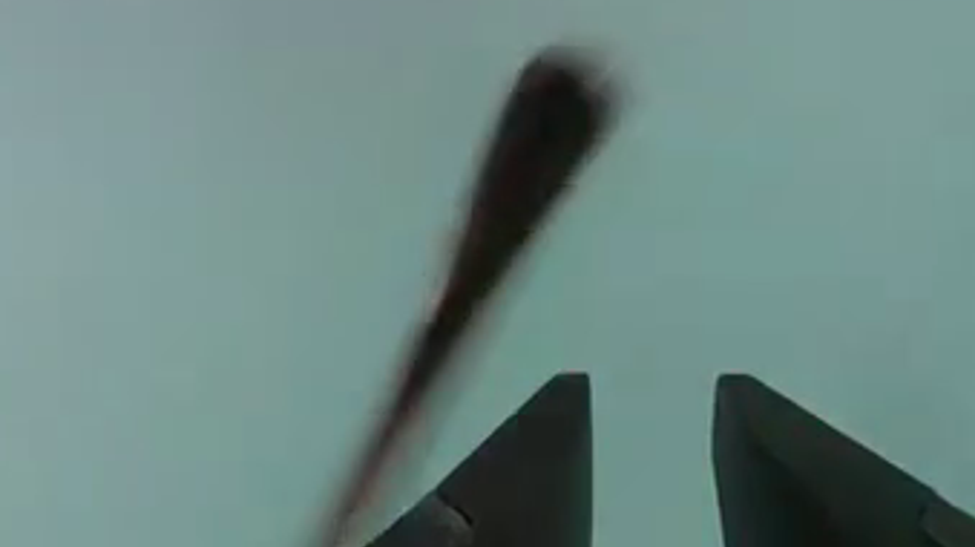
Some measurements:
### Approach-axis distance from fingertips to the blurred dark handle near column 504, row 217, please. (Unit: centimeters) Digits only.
6.0

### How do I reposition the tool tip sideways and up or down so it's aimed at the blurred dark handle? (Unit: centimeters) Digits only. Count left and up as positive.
(2.2, 0.5)

